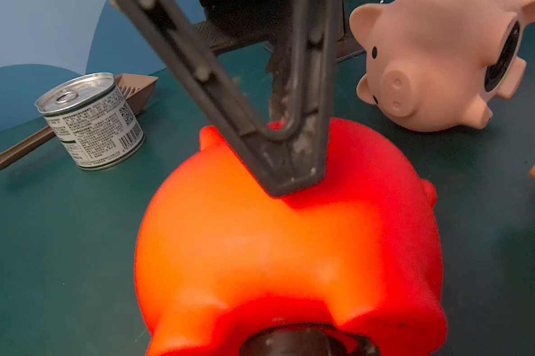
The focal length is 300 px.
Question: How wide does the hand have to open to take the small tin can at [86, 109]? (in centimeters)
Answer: ~7.2 centimeters.

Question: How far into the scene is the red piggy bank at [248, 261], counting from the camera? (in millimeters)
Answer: ~80 millimeters.

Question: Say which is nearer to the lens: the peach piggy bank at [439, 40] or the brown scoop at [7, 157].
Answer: The peach piggy bank.

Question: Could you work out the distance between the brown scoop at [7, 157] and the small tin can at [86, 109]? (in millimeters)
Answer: ~124 millimeters.

